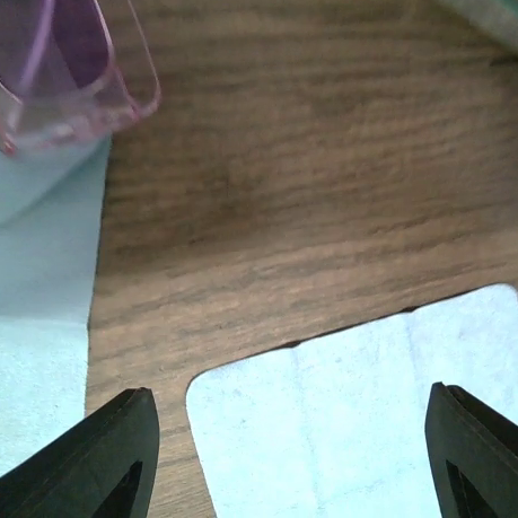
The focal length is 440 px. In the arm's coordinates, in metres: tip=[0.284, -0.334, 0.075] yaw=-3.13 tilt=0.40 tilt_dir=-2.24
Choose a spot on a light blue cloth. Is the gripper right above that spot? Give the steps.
Light blue cloth: at (12, 224)
Where the gripper would land: (245, 328)
Gap right in the image ~ -0.071 m
Gap up in the image ~ 0.039 m
Image right, in the arm's axes = (cos(yaw), sin(yaw)) = (cos(-3.13), sin(-3.13)) = (-1.000, -0.012)
Image up, in the arm's axes = (-sin(yaw), cos(yaw)) = (0.012, -1.000)
Move = gap right * image right + gap up * image up = -0.071 * (-1.000, -0.012) + 0.039 * (0.012, -1.000) = (0.071, -0.038) m
Target = tip + move = (0.284, -0.334) + (0.071, -0.038) = (0.355, -0.372) m
Length of the move = sqrt(0.071**2 + (-0.038)**2) = 0.081 m
Lined up (within 0.02 m)? 0.081 >= 0.02, so no
